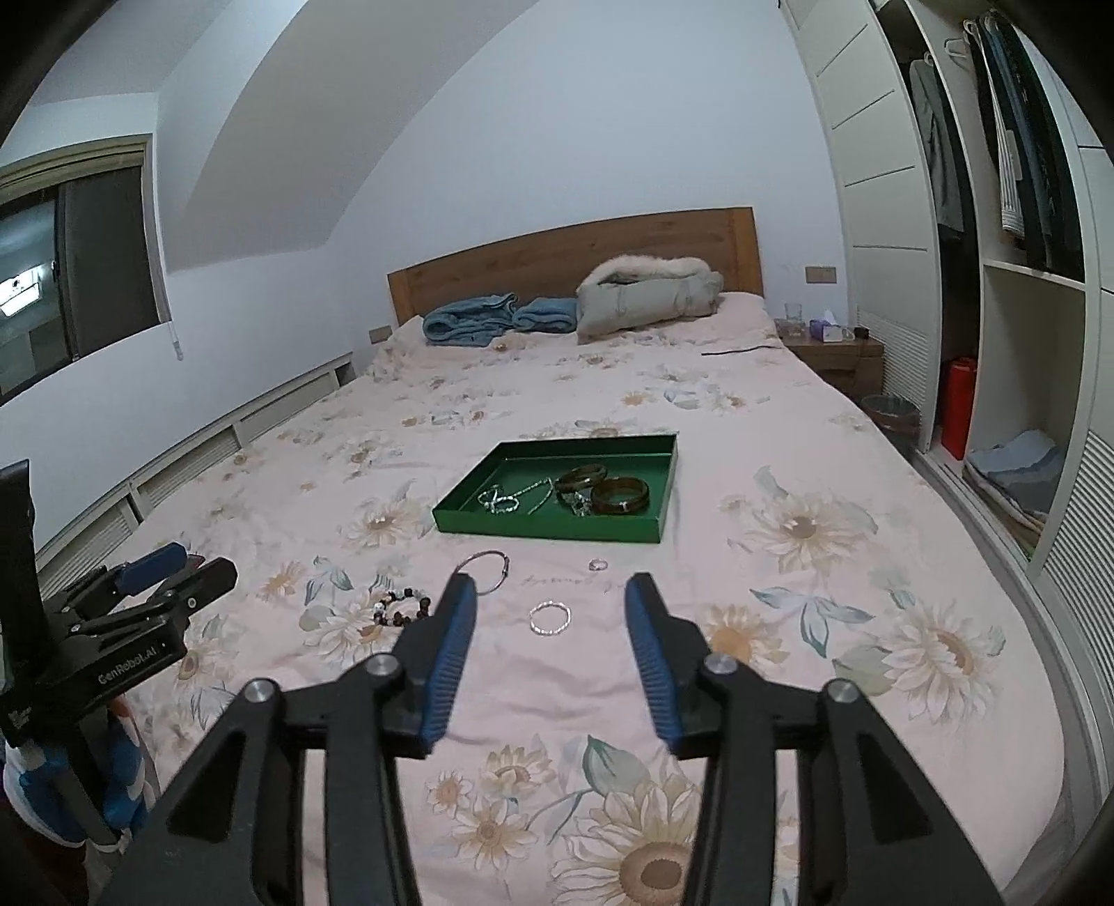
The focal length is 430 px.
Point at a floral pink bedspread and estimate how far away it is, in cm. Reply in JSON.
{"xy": [810, 552], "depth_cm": 37.1}
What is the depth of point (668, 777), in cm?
22.1
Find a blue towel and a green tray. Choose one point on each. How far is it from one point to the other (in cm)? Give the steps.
Blue towel: at (470, 322), depth: about 169.9 cm
Green tray: at (647, 457), depth: about 63.1 cm
Offset across the image: about 76.9 cm
Depth offset = 169.9 - 63.1 = 106.8 cm
Straight-line distance = sqrt(offset across the image^2 + depth offset^2) = sqrt(76.9^2 + 106.8^2) = 131.6 cm
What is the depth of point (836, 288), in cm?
155.4
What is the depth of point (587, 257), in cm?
176.1
